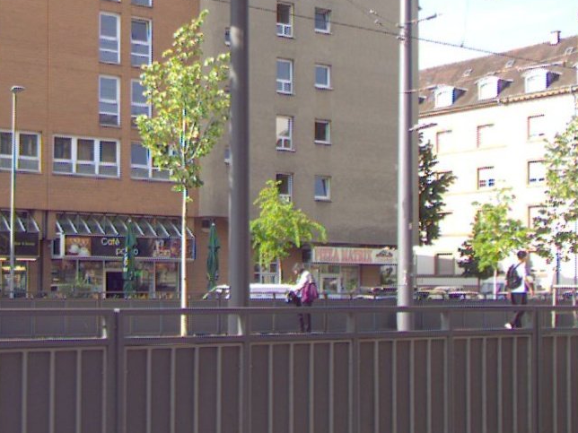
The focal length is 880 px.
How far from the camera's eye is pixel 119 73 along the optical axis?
131 ft

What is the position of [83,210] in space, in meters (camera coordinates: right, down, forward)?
(-9.93, -0.34, 42.06)

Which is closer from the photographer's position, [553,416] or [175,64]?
[553,416]

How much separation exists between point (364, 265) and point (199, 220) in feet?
34.7

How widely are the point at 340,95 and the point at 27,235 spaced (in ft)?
61.3

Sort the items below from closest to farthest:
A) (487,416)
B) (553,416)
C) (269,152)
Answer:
(487,416)
(553,416)
(269,152)

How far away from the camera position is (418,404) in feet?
16.7

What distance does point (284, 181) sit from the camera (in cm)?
4486

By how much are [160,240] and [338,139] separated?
461 inches

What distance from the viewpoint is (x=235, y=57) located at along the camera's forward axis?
4.57 metres

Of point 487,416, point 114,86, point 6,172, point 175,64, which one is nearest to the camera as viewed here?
point 487,416

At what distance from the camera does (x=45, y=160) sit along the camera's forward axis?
37.2m

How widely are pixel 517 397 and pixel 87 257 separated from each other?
35.2 metres

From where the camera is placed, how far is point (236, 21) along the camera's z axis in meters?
4.55

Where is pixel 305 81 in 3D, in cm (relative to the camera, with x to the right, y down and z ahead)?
(63, -648, 4569)

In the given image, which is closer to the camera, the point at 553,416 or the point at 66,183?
the point at 553,416

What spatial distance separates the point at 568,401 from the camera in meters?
5.89

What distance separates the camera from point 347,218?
47.1 m

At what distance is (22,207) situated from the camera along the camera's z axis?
3725 cm

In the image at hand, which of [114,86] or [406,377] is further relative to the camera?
[114,86]

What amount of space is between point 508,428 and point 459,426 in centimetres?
41

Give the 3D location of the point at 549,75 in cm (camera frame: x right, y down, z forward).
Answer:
(1811, -966, 6996)

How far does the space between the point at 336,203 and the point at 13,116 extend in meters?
17.5
